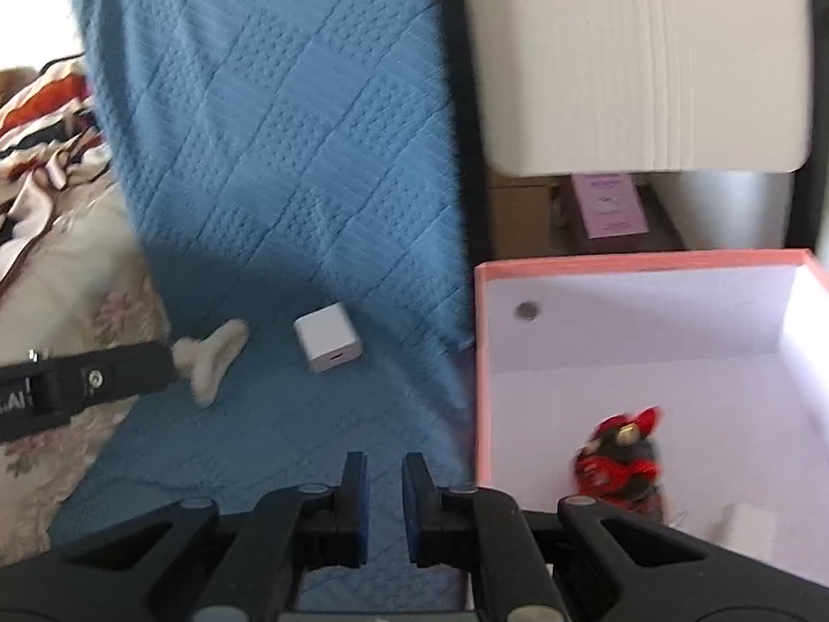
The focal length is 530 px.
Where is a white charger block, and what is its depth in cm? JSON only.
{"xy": [328, 338], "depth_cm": 52.4}
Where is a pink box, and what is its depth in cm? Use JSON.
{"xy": [790, 413], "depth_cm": 36.6}
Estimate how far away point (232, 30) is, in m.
0.397
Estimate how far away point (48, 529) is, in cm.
40.0
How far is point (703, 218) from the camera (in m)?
1.003
